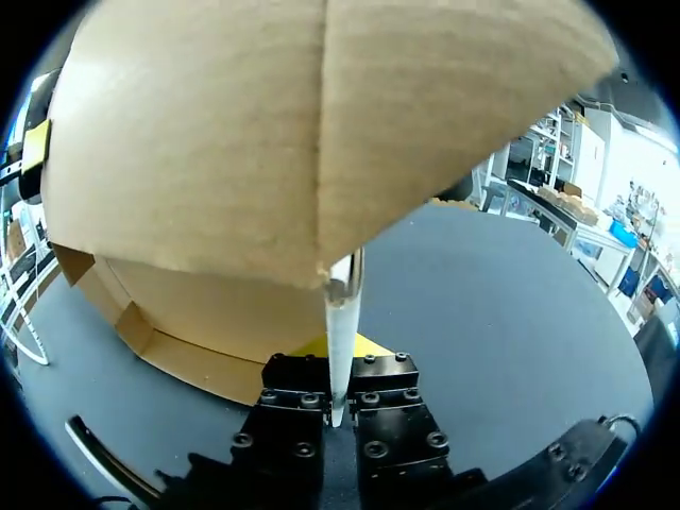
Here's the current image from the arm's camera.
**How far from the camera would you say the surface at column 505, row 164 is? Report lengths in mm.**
2046 mm.

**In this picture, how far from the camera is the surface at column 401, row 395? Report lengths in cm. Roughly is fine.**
The surface at column 401, row 395 sits about 6 cm away.

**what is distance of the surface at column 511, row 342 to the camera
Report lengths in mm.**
Approximately 157 mm.

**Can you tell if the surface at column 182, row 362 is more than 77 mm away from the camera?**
Yes

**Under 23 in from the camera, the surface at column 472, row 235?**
Yes

